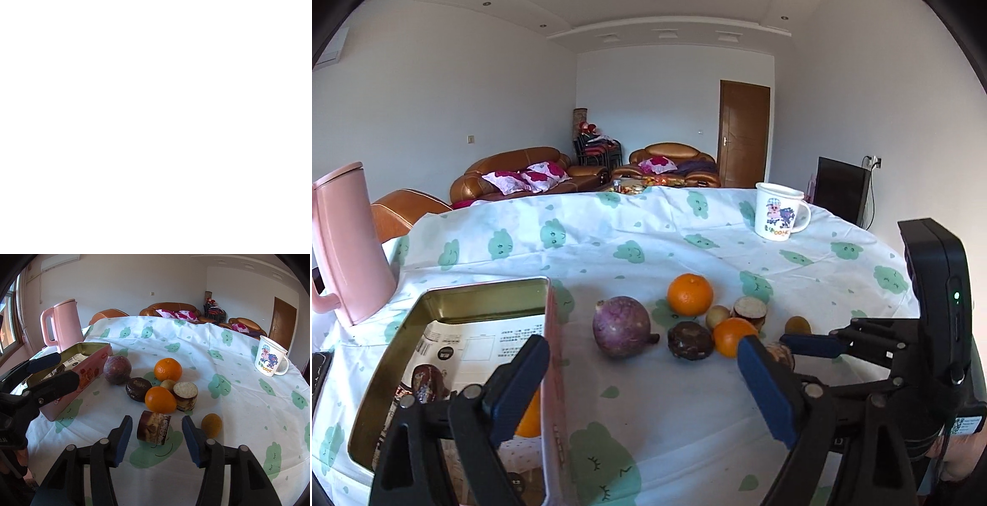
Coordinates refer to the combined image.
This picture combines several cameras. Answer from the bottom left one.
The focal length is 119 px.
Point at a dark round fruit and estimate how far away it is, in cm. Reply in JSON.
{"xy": [138, 388], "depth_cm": 16.3}
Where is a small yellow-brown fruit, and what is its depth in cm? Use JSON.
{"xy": [211, 425], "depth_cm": 12.1}
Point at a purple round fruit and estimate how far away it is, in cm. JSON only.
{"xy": [117, 370], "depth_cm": 17.4}
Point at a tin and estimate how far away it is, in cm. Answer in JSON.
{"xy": [81, 378], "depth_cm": 18.3}
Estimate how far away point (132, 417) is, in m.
0.151
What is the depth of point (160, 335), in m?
0.383
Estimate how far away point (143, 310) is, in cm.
230.8
